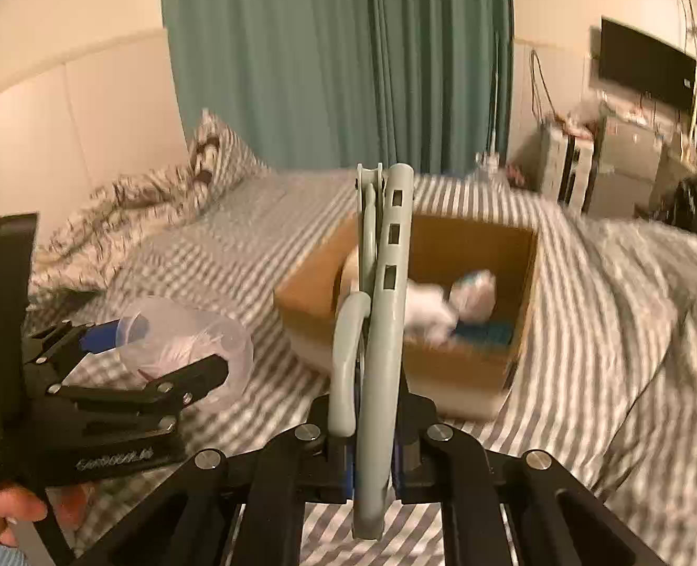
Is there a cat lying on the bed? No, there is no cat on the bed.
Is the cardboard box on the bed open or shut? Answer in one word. Open
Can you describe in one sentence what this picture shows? A black gripper holds a pale grey-green handled tool upright above a bed with striped bedding, where a cardboard box and a clear plastic container sit in front of green curtains.
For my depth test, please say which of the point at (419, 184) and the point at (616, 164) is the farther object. point at (616, 164)
